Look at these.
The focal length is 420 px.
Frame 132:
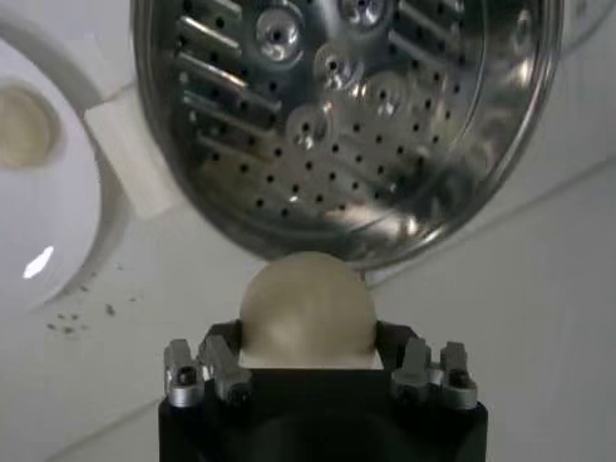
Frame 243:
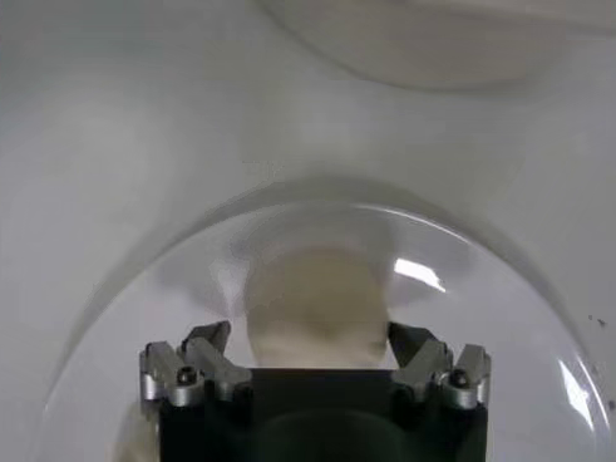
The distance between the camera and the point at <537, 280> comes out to 11 in.
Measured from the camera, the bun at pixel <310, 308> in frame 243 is 9 in away.
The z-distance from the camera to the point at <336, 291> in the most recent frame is 9 in.
